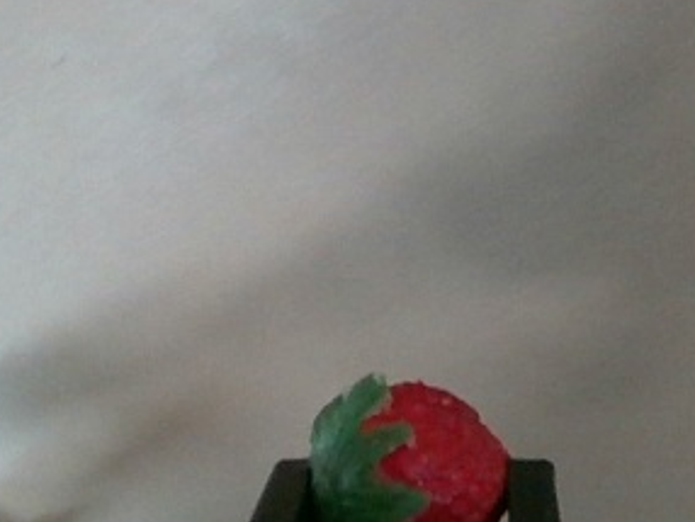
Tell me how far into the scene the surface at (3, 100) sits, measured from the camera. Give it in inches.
Estimated at 12.2 in.
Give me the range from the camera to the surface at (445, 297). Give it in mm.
The depth is 277 mm.
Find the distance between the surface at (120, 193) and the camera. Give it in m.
The camera is 0.311 m from the surface at (120, 193).
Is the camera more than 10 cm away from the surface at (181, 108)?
Yes
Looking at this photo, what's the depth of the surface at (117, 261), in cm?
32.8 cm or so.
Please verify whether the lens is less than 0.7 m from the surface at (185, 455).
Yes
